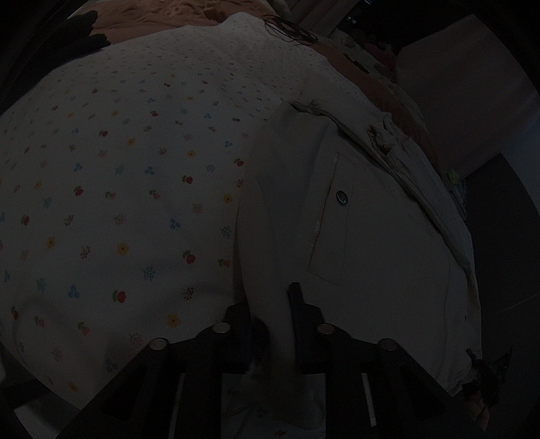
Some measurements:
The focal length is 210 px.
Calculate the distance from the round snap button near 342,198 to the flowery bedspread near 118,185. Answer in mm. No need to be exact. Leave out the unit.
179
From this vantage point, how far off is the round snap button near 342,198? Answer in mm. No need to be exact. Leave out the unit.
185
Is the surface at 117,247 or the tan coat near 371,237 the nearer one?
surface at 117,247
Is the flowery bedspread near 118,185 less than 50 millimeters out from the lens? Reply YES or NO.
NO.
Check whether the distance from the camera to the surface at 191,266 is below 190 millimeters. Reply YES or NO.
YES.
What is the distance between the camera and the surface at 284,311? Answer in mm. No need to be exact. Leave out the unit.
93
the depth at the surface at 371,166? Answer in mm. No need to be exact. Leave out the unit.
269
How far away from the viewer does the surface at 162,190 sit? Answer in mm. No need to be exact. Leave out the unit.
110
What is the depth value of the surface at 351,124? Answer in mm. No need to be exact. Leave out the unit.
303
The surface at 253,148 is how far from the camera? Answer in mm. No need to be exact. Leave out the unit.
158
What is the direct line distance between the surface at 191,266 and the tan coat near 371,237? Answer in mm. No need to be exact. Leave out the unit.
159
